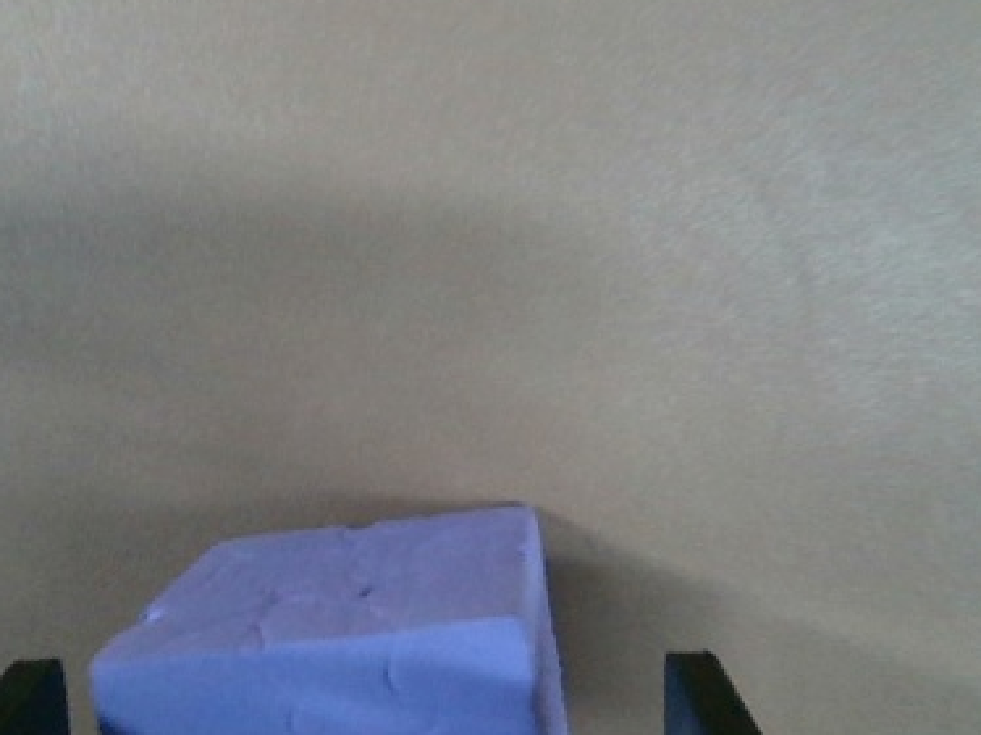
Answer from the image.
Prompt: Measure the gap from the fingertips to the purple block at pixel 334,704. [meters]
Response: 0.041 m

